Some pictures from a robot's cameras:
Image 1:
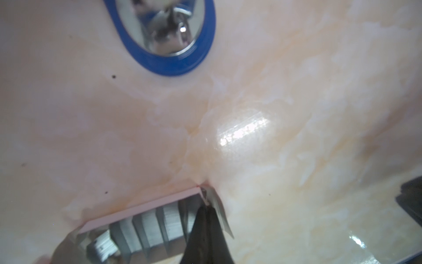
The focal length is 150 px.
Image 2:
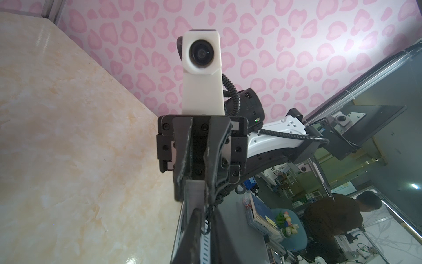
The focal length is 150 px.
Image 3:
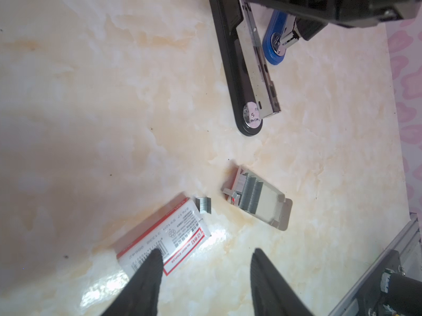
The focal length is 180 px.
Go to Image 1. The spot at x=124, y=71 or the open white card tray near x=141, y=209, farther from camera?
The open white card tray near x=141, y=209
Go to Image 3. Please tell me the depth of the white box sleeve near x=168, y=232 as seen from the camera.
About 5.6 in
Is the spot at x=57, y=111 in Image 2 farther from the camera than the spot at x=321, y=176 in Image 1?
Yes
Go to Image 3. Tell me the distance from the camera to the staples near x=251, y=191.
About 7.8 in
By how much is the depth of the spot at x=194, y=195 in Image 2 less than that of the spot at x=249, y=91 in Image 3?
4.0 in
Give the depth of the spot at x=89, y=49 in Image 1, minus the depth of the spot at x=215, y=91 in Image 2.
-3.6 in
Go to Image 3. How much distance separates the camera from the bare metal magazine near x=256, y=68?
About 7.1 in
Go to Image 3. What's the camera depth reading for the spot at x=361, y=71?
About 15.7 in
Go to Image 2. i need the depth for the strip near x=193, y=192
About 3.5 in
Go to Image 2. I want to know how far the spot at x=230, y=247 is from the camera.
About 2.5 in
